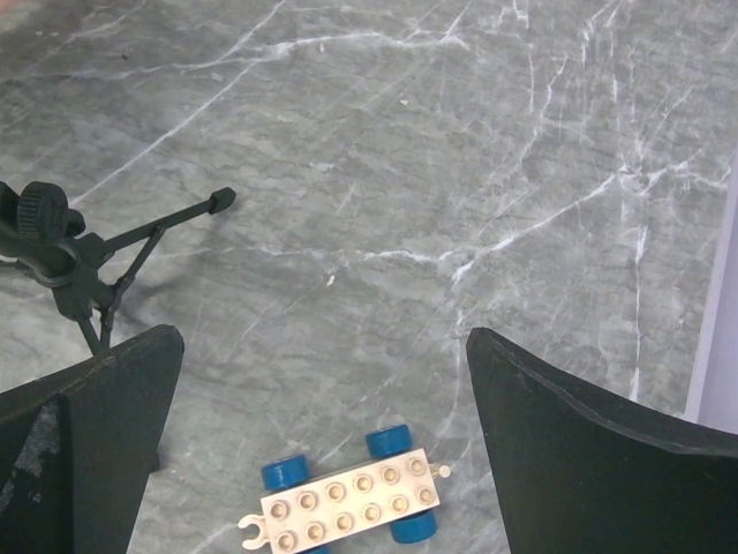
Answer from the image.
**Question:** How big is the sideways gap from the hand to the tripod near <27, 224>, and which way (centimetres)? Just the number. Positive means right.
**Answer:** -9.8

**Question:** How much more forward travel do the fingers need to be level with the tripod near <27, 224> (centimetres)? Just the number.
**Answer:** 3.6

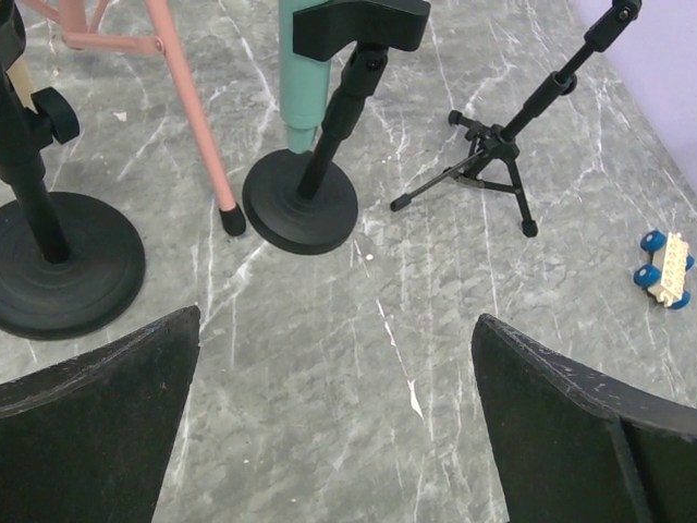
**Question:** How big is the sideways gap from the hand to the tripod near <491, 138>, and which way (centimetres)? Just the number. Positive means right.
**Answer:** 13.9

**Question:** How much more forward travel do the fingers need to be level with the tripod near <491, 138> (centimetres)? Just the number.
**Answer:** 31.0

